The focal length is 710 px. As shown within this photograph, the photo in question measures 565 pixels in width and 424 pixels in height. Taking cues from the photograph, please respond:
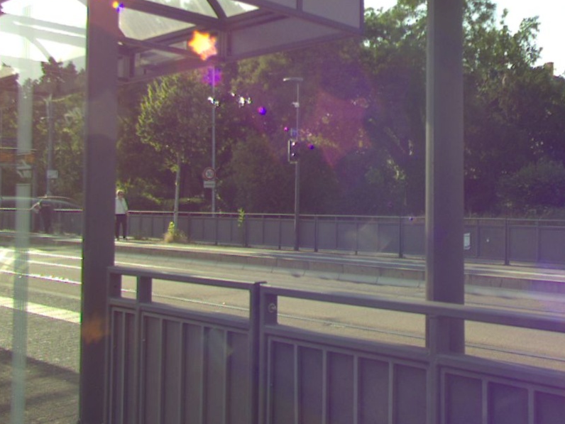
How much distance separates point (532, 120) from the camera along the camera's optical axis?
102 ft

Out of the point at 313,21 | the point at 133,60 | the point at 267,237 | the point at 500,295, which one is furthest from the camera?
the point at 267,237

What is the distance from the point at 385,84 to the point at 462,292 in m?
20.4

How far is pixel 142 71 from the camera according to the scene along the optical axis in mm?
6206

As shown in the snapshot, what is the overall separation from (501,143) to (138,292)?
21.8 metres

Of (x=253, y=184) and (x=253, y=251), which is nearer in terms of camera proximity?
(x=253, y=251)

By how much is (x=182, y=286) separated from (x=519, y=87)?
23.0 metres

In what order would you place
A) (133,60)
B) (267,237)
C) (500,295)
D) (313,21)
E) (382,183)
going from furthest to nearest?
(382,183) → (267,237) → (500,295) → (133,60) → (313,21)

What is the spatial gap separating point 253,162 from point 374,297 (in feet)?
68.5

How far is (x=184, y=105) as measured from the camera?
72.0 ft

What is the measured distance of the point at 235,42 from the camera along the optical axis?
529 centimetres

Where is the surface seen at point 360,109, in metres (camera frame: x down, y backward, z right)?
(-4.42, -31.02, 3.50)

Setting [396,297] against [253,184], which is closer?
[396,297]

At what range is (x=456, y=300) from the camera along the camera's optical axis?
1149cm

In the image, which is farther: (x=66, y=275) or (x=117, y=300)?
(x=66, y=275)

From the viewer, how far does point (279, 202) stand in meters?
32.1

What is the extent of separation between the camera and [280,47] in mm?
4842

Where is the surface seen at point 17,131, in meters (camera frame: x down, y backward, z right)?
(-0.40, -3.77, -1.34)

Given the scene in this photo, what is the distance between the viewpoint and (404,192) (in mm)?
33339

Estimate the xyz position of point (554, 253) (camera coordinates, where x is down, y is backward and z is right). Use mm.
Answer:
(828, -13809, 5480)

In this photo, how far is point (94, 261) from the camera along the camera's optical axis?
19892 millimetres

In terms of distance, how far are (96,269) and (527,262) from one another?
33.2ft

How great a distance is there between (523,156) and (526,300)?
21.1 m
